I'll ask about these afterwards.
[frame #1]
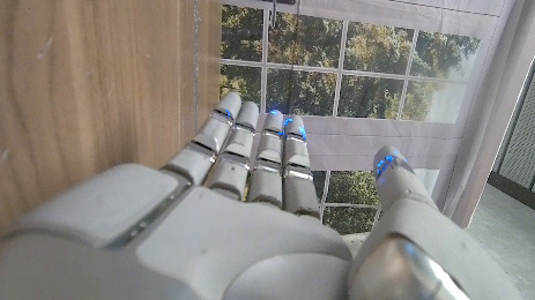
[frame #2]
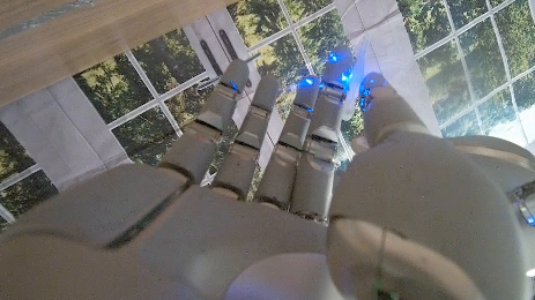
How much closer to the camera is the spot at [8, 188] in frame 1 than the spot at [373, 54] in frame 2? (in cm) 48.8 centimeters
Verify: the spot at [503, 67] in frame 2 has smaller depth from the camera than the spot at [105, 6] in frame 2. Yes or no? No
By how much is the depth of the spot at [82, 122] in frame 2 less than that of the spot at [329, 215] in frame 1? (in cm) 21.4 centimeters
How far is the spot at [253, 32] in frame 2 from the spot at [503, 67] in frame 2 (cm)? 70.0 centimeters
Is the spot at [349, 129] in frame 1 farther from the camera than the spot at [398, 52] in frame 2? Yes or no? Yes
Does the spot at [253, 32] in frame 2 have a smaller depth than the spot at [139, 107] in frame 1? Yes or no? No
